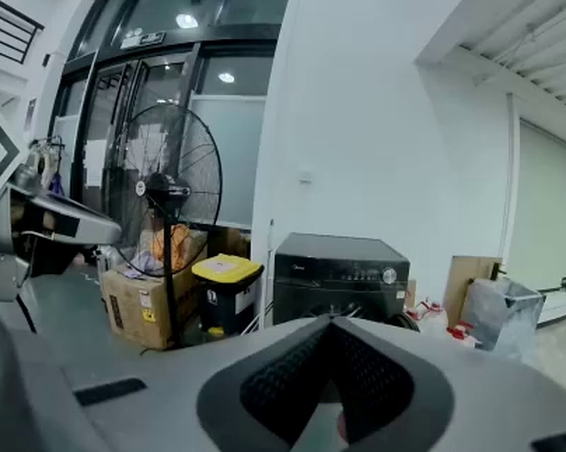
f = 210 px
> Estimate depth: the spot at pixel (506, 232).
1.3 m
> nearer the camera? the spot at pixel (196, 111) or the machine seen at (339, 270)
the machine seen at (339, 270)
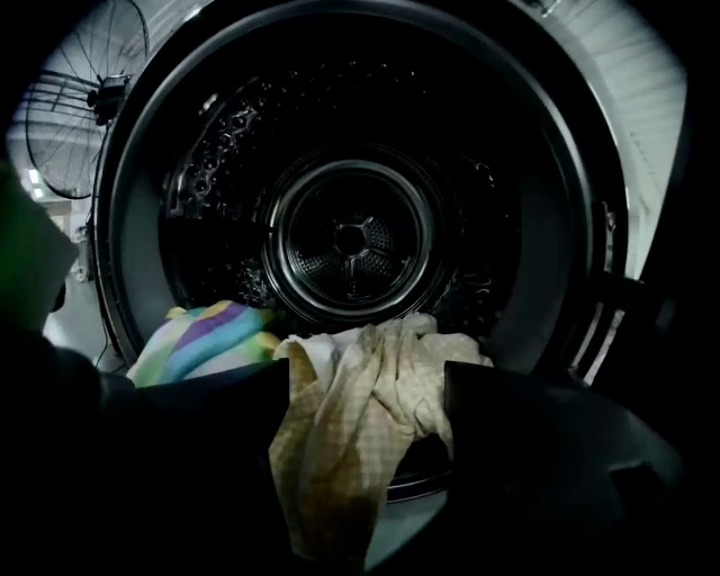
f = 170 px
> Estimate depth: the perforated steel drum seen at (351, 239).
0.5 m
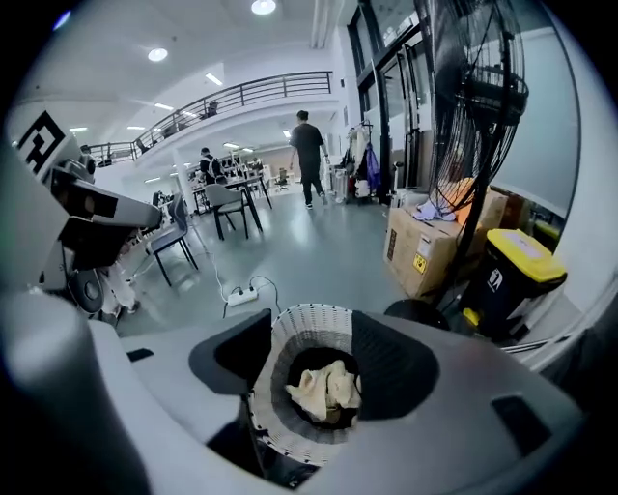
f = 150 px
> Estimate depth: the spot at pixel (361, 258).
1.2 m
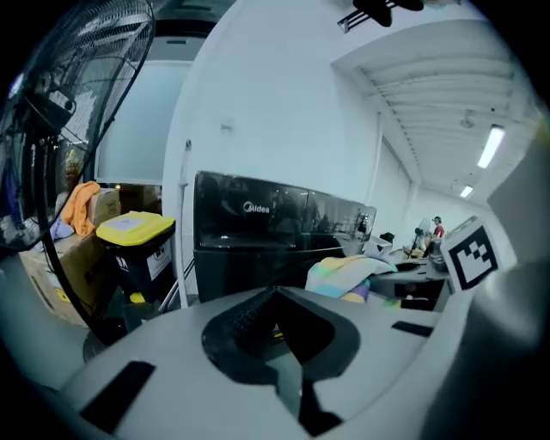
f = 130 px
> Estimate depth: the spot at pixel (186, 266).
0.6 m
